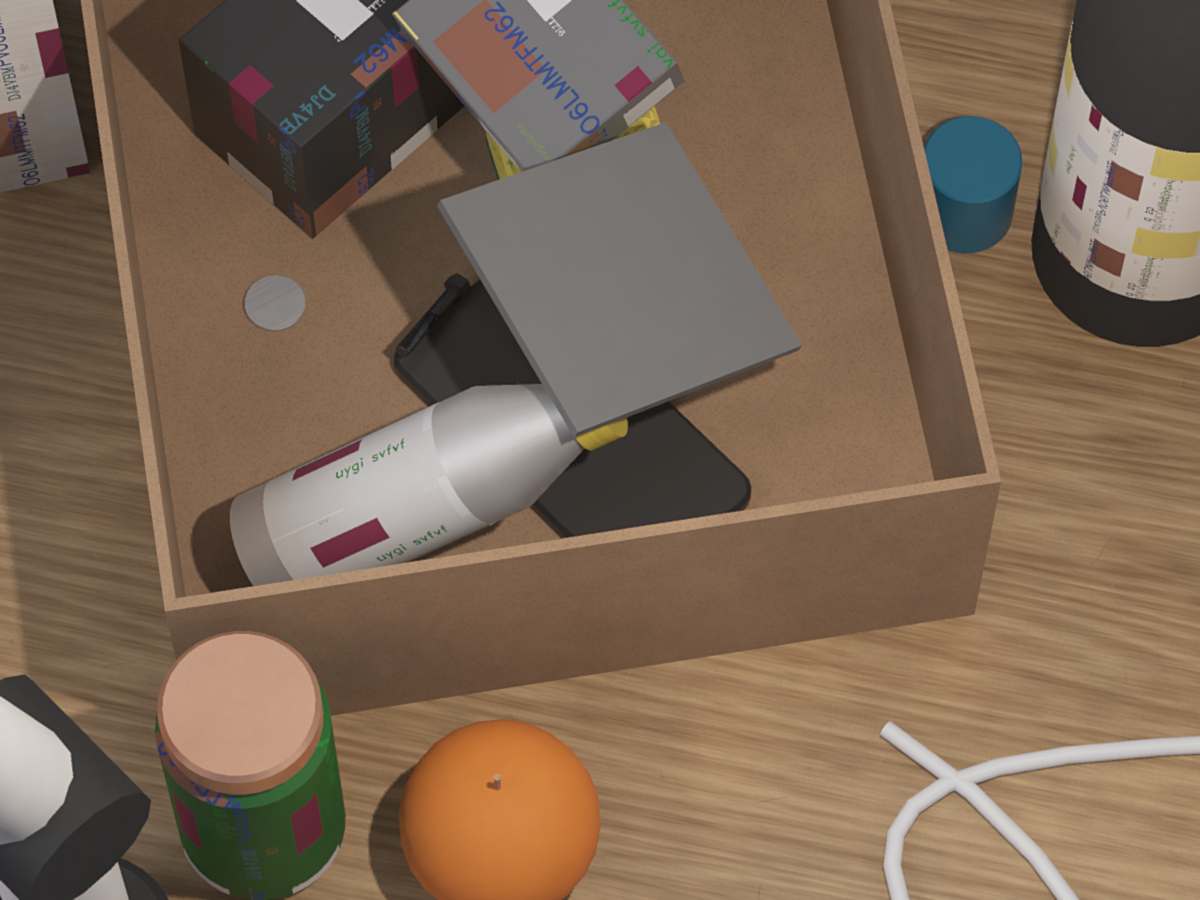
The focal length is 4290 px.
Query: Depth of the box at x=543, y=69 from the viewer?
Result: 1.62 m
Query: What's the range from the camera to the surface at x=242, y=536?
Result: 1.60 m
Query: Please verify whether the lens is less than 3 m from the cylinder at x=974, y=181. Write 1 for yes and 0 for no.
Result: 1
